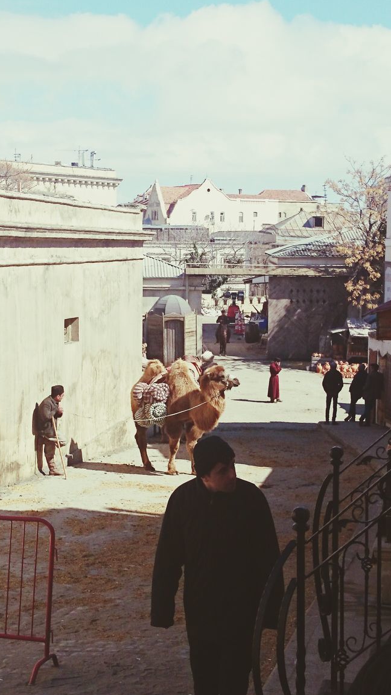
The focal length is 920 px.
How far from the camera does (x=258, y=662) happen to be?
4.16 m

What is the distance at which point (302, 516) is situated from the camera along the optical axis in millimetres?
4337

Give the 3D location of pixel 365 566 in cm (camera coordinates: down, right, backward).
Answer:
(117, 91, -487)

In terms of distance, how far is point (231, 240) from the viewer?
6643cm

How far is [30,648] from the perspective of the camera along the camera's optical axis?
6722 millimetres

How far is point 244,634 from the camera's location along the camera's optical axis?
441cm

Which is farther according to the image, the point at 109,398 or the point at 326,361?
the point at 326,361

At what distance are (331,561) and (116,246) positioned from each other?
14426 mm

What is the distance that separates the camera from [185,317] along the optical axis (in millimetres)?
25886

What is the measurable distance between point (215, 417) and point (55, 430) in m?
2.69

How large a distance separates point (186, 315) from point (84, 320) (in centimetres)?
986

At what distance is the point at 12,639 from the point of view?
666 centimetres

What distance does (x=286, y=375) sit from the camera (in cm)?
3369

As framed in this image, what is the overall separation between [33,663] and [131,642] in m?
0.76

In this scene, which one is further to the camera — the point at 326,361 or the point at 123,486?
the point at 326,361

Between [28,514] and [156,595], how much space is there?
22.4ft

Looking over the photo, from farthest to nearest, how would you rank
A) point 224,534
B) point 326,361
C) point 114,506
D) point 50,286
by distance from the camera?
point 326,361
point 50,286
point 114,506
point 224,534

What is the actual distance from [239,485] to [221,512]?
17 centimetres

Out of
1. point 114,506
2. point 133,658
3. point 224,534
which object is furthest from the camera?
point 114,506

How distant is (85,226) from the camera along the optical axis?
1691cm

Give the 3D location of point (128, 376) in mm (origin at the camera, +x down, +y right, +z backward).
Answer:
(630, -1466, -20133)

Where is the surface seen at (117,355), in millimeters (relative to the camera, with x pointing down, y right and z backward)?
(171, -1636, -19169)

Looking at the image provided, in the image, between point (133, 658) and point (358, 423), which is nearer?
point (133, 658)
